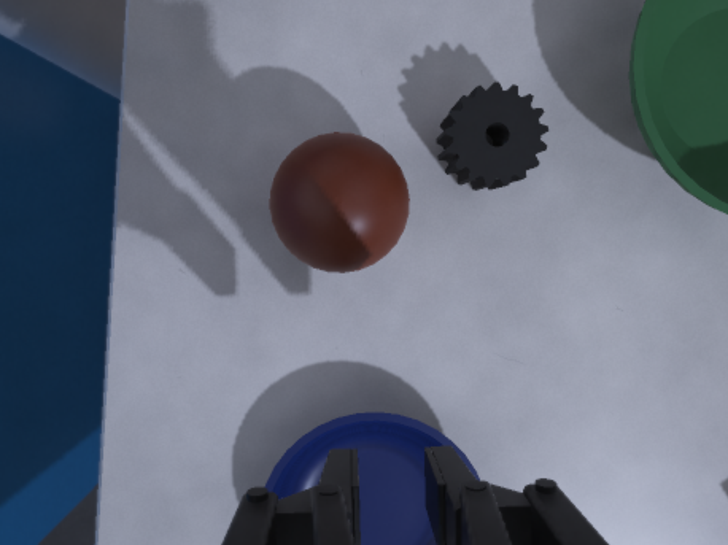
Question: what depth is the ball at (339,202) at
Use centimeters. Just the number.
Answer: 16.9

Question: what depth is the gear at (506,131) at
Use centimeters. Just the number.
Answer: 19.5

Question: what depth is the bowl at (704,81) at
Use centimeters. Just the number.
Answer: 21.1

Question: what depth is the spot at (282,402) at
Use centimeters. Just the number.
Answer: 22.1

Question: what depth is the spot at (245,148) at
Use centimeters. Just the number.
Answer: 21.3

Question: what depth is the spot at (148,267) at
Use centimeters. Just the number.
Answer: 21.5

